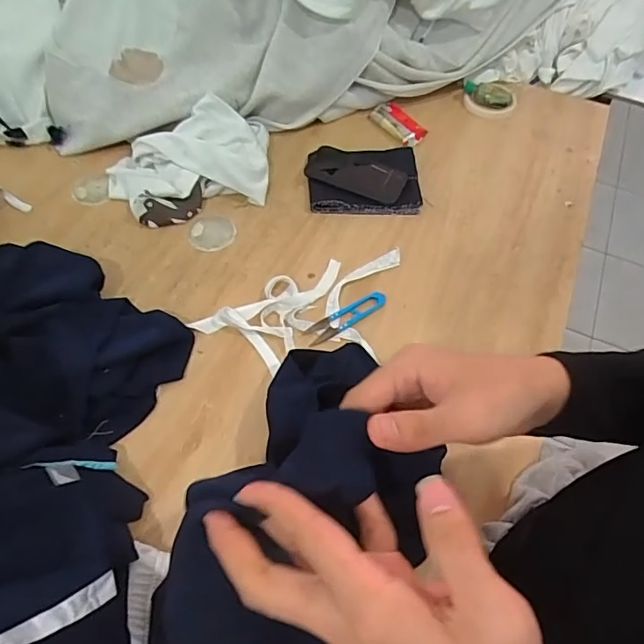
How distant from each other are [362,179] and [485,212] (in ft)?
0.648

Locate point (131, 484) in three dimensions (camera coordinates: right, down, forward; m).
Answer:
(-0.196, 0.168, 0.516)

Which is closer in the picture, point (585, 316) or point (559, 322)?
point (559, 322)

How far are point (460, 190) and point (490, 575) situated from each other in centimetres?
66.2

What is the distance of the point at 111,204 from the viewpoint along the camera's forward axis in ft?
2.445

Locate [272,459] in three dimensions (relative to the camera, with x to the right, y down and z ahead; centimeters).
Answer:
(-4.8, 13.5, 48.7)

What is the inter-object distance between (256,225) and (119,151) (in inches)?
10.92

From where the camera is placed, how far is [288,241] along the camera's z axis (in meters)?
0.713

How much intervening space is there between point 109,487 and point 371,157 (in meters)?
0.603

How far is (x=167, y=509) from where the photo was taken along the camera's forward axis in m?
0.509

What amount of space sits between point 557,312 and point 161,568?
0.556 meters

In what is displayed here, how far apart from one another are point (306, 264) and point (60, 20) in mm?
538

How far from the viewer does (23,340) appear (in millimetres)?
549

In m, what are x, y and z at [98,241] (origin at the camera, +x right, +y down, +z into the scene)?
(-0.318, -0.114, 0.714)

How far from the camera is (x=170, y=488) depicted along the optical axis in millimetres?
519

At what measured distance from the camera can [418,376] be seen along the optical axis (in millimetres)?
321

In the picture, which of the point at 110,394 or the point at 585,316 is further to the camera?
the point at 585,316

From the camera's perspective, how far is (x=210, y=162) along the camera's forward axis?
731 mm

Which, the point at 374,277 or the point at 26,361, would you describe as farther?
the point at 374,277

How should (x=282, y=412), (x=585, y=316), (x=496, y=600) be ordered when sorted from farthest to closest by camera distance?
(x=585, y=316) > (x=282, y=412) > (x=496, y=600)

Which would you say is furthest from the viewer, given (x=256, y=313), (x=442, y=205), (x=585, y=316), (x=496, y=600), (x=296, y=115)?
(x=585, y=316)

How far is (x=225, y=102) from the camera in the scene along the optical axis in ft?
2.511

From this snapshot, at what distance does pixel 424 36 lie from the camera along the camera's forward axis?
0.881 m
